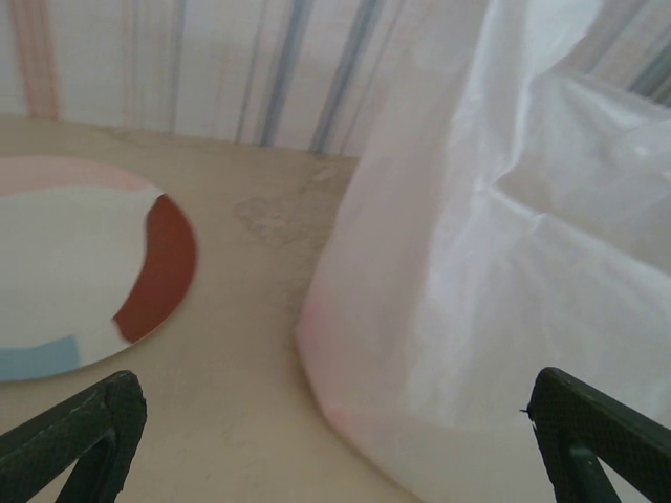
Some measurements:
Which of the two, the spot at x=624, y=462 or the spot at x=291, y=399, is further from the camera?
The spot at x=291, y=399 sits farther back.
For the log: distance between the spot at x=291, y=399 and the spot at x=110, y=131? Give it in inches.
That's roughly 15.6 in.
Can you tell me which is farther away, the spot at x=110, y=131 or the spot at x=320, y=348?
The spot at x=110, y=131, it's more distant.
For the spot at x=447, y=344 and the spot at x=127, y=299, which is farther from the camera?
Looks like the spot at x=127, y=299.
